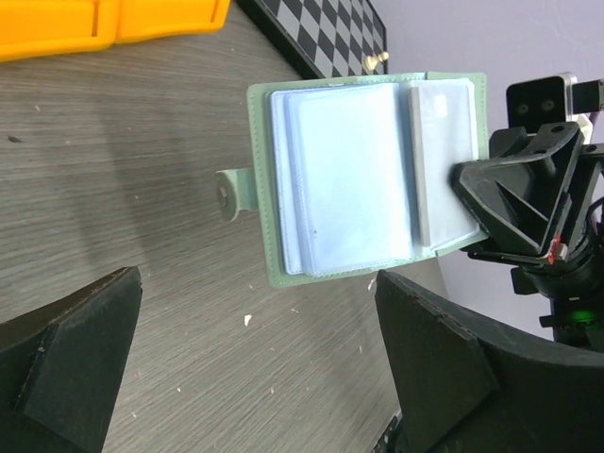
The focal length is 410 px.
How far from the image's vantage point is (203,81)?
350 mm

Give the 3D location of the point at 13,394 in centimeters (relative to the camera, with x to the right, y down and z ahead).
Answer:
(-5.3, 3.1, 6.9)

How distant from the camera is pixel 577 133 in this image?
0.945 feet

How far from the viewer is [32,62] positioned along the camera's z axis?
22.8 centimetres

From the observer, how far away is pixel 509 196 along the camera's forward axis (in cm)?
26.3

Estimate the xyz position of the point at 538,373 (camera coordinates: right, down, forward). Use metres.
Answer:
(0.036, 0.023, 0.066)

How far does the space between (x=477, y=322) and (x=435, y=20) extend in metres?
0.751

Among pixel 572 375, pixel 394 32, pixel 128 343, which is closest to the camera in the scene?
pixel 572 375

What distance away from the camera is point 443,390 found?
0.098 metres

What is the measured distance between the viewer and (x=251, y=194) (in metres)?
0.208

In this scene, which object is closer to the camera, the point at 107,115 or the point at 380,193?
the point at 380,193

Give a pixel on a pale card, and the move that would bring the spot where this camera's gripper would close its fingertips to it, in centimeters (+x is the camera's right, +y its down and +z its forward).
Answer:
(442, 156), offset (9.4, -5.8, 8.5)

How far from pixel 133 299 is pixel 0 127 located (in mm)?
148

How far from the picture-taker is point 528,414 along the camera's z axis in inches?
2.67

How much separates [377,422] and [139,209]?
35.6 cm

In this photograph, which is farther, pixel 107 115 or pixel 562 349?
pixel 107 115

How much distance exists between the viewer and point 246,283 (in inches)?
13.25

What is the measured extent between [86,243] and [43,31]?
4.59 inches
